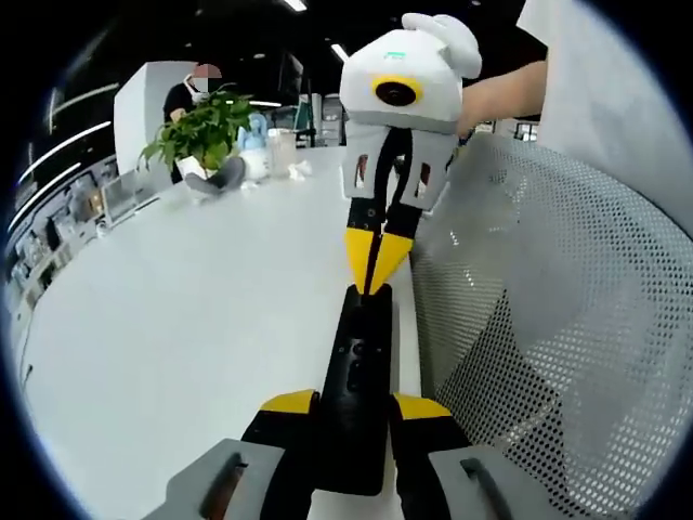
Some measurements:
For my depth test, please say which of pixel (209,336) and pixel (430,137) is the farther object.
Pixel (209,336) is deeper.
Depth reading at pixel (344,250), in centimetres?
26.6 centimeters.
what is distance of pixel (277,348) to the camera
(Unit: centimetres)
Pixel (277,348) sits about 15.8 centimeters away.
At what distance from the camera does pixel (291,186) appear, in centimetres?
About 49.6 centimeters.
